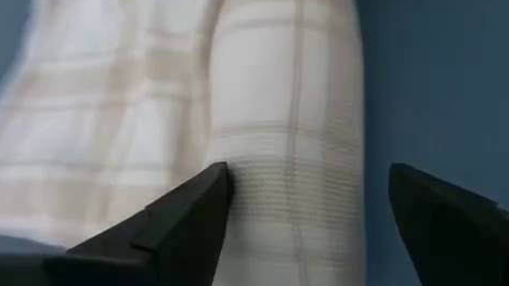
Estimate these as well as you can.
Prompt: I need to know whether the plaid cloth at column 287, row 61 is less than 2.5 cm from the hand's fingertips.
a. No
b. Yes
Response: a

